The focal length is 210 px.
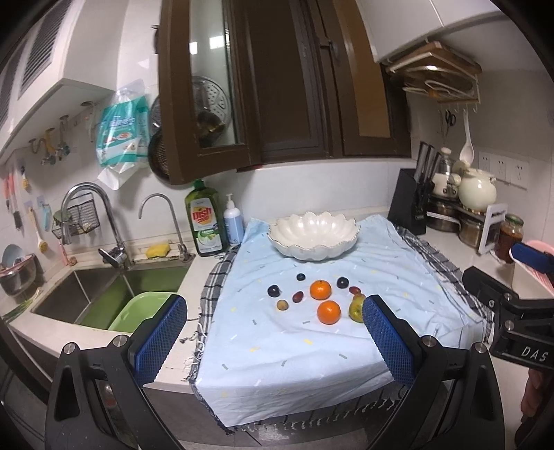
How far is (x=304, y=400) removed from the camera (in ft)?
0.950

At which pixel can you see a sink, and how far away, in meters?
(104, 294), 0.559 meters

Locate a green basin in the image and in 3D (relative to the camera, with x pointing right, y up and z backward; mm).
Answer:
(139, 312), at (-519, -295, -658)

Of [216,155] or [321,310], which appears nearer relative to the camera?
[321,310]

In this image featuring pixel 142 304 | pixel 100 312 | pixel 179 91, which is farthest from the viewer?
pixel 142 304

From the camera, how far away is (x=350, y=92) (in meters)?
0.668

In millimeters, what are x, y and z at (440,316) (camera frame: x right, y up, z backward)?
(313, -154, -288)

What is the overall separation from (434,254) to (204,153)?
2.371ft

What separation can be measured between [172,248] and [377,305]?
81.5cm

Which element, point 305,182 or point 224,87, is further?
point 305,182

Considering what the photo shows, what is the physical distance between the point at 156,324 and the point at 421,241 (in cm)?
75.0

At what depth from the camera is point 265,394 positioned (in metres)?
0.268

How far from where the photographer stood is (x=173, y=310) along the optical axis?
0.093 meters

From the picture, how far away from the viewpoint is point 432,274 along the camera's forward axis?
1.372 feet

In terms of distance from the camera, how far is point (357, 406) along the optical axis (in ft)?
1.019

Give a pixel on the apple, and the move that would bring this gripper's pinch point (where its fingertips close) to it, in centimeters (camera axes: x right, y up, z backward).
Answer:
[356, 309], offset (14.8, -9.9, -21.8)

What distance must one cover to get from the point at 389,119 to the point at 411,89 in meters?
0.245

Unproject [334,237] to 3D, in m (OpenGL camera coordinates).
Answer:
(0.200, -0.007, -0.683)

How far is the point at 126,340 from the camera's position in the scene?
0.216 ft

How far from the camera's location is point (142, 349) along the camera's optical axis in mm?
64
